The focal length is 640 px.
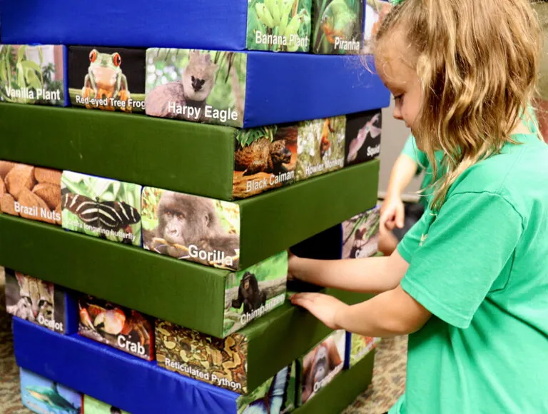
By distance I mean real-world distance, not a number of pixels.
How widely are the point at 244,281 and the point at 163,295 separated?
127 mm

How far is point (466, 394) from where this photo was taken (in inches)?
29.2

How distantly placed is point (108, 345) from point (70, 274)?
142 mm

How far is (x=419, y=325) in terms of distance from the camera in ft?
2.44

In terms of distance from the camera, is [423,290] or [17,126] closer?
[423,290]

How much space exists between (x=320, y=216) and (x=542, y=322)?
433mm

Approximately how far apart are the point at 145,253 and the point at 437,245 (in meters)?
0.45

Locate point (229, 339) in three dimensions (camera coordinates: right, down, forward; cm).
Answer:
(-7, 19, 94)

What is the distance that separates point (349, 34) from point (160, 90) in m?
0.35

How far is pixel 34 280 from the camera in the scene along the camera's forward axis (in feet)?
3.76

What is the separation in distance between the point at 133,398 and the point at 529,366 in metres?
0.64

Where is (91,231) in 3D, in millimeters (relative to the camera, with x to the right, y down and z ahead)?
(-289, 39, 1017)

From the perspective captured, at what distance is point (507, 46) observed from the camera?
66cm

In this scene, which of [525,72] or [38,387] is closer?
[525,72]

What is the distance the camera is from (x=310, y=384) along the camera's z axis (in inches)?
45.8

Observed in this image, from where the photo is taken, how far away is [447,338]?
2.51 ft

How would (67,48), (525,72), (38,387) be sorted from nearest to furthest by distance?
(525,72) → (67,48) → (38,387)

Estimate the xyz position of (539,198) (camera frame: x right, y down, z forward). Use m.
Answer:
(0.27, -0.01, 0.66)

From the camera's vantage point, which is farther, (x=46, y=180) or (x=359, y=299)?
(x=359, y=299)

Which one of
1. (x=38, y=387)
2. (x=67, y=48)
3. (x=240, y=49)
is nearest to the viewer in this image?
(x=240, y=49)

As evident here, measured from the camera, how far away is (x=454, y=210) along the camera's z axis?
0.68 meters

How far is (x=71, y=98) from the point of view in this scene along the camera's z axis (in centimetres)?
100

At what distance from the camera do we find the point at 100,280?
1018mm
